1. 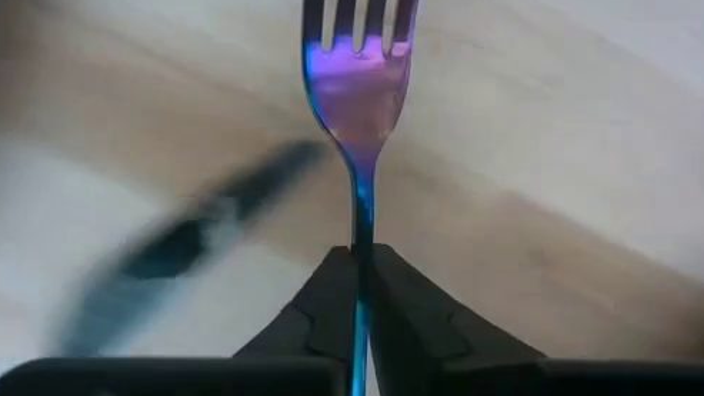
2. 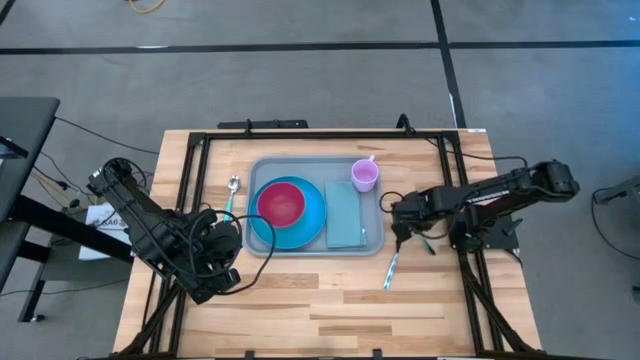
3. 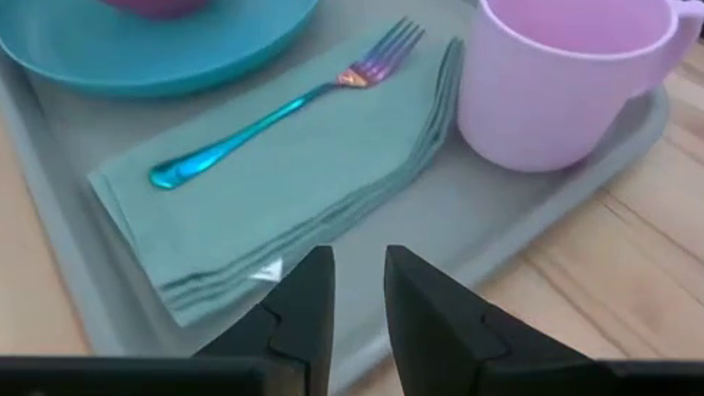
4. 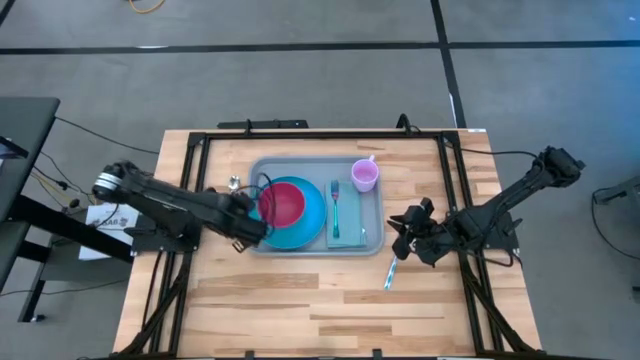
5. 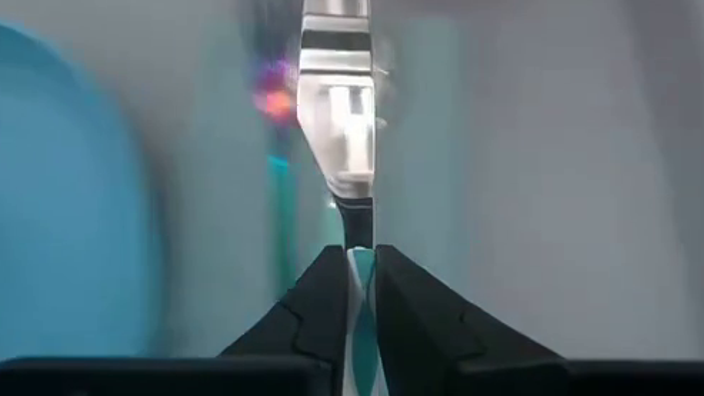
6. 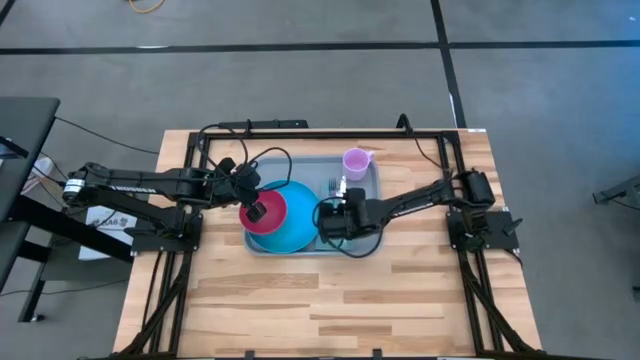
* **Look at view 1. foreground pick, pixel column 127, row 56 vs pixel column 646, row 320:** pixel column 127, row 56
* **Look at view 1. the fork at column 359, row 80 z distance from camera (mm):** 100
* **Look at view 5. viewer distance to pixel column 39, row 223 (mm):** 202
